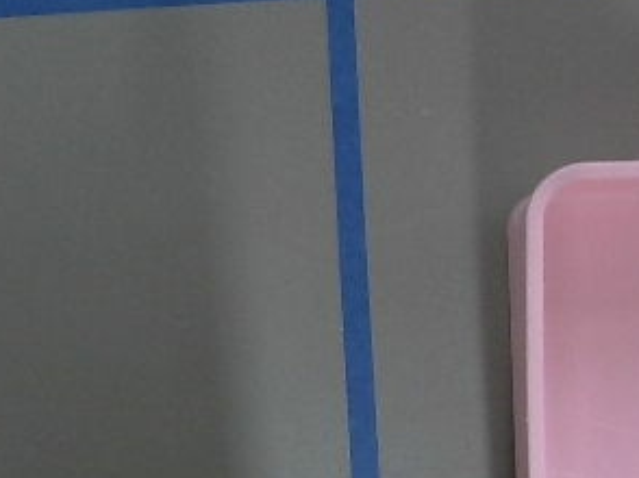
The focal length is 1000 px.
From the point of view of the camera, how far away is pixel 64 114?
36.2 cm

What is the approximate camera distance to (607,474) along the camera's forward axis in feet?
1.17

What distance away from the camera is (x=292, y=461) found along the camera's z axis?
0.36 meters

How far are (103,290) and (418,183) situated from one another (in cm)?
12.0

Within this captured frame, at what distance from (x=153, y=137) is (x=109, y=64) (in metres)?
0.03

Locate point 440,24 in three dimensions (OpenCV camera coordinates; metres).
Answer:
(0.043, -0.076, 0.353)

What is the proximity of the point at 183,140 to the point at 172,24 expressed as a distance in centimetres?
4.2

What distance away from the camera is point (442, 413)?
0.36 metres

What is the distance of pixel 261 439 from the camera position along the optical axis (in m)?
0.36

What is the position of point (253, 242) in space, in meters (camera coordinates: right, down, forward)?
(-0.024, 0.001, 0.361)

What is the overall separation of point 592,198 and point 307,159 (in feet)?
0.33

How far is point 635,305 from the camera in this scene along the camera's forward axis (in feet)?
1.16

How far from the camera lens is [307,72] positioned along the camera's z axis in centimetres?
35.7

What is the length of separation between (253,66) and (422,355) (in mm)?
120

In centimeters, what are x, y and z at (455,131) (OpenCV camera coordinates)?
(4.8, -3.8, 35.5)

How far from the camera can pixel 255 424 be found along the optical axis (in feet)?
1.20

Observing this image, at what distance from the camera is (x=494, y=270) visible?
14.07 inches
